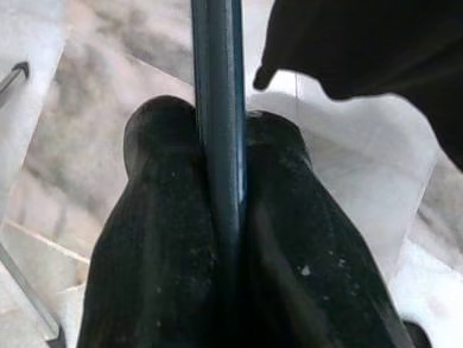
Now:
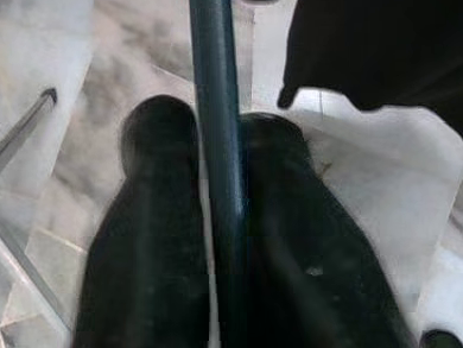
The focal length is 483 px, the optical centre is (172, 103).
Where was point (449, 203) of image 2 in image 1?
[417, 198]
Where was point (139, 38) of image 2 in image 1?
[114, 26]
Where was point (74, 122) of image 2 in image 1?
[45, 113]
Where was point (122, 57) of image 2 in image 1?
[96, 45]
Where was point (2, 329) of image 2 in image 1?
out of view
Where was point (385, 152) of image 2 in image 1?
[358, 147]
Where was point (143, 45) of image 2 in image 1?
[117, 34]
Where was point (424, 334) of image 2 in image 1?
hidden
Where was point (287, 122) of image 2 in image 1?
on the gripper
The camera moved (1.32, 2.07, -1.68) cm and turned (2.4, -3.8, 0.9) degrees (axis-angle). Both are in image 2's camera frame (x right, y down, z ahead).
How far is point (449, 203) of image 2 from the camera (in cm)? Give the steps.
Same point in image 1: (417, 198)
Lens distortion: small
Without the rotation = (417, 198) rotated by (-2.4, 3.8, -0.9) degrees = (463, 219)
Shift in y = 219 - 203 = 16 px
Pixels from centre = 219 - 103 = 116 px
Depth = (focal length × move down - pixels from centre × move ahead) / shift = (483 × 2.07 - 116 × (-1.68)) / 16 = (999.81 - (-194.88)) / 16 = 1194.69 / 16 = 74.7 cm
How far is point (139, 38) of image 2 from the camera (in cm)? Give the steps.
Same point in image 1: (114, 26)
Lens distortion: small
Without the rotation = (114, 26) rotated by (-2.4, 3.8, -0.9) degrees = (145, 48)
Shift in y = 48 - 38 = 10 px
Pixels from centre = 48 - 103 = -55 px
Depth = (focal length × move down - pixels from centre × move ahead) / shift = (483 × 2.07 - (-55) × (-1.68)) / 10 = (999.81 - 92.4) / 10 = 907.41 / 10 = 90.7 cm
